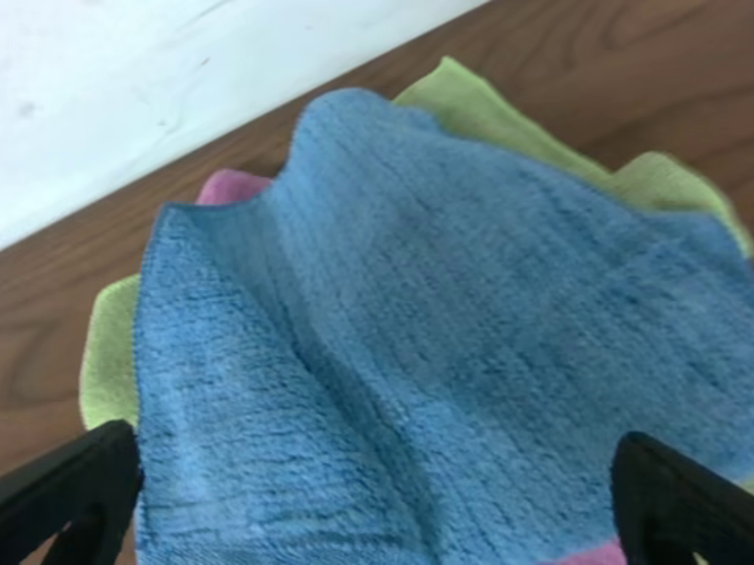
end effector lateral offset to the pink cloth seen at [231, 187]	left: 73mm
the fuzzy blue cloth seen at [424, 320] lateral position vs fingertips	right: 16mm
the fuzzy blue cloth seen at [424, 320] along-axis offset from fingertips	71mm
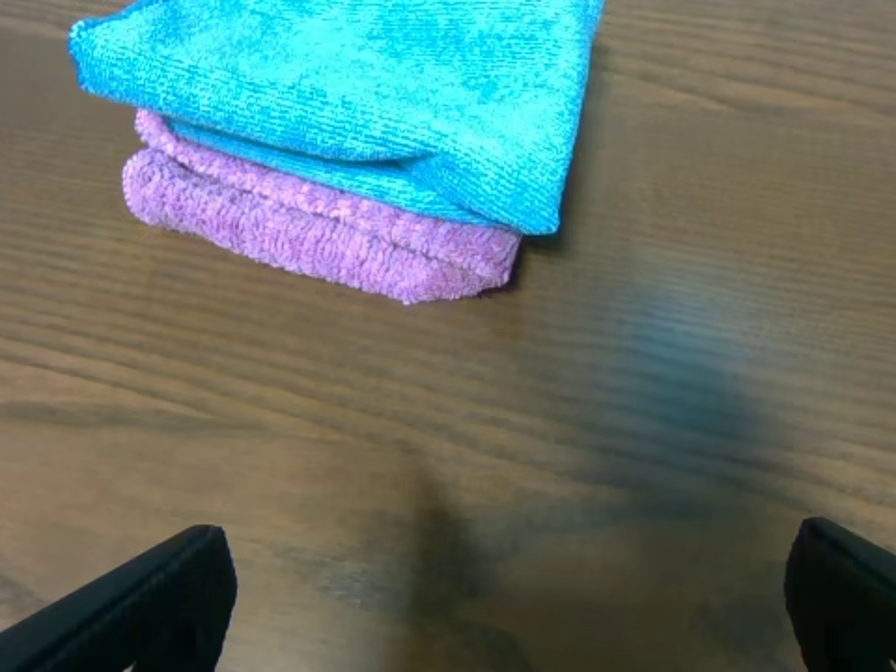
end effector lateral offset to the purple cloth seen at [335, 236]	left: 57mm
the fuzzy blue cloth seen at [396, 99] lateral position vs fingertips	left: 31mm
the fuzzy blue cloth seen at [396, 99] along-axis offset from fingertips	126mm
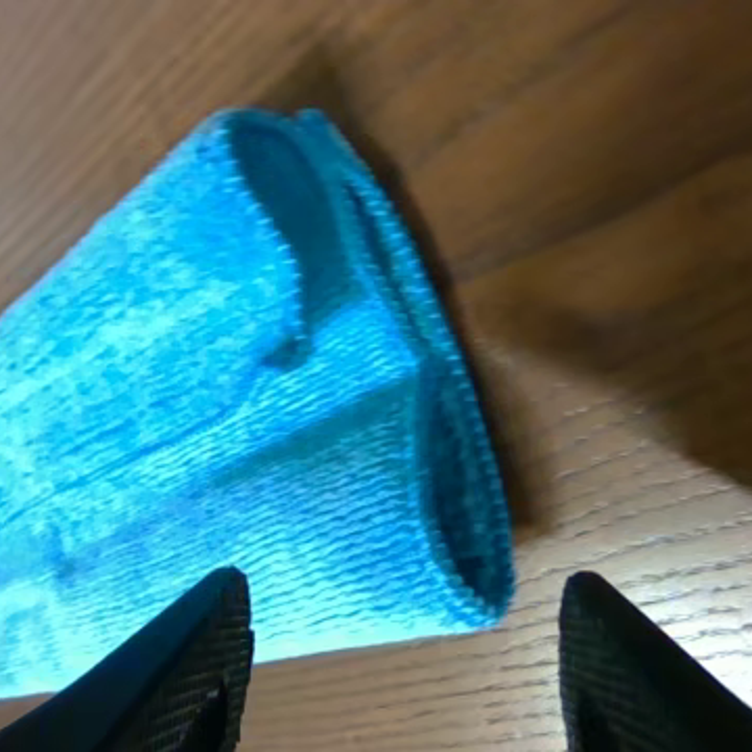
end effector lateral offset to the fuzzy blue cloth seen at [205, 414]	left: 45mm
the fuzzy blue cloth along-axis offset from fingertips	64mm
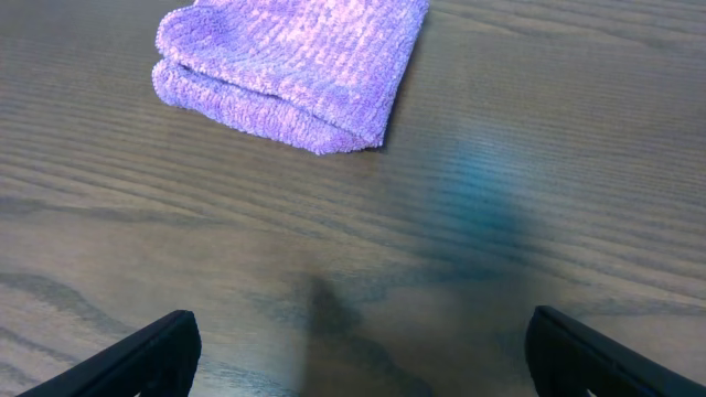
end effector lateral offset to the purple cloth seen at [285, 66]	left: 42mm
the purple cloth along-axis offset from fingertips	157mm
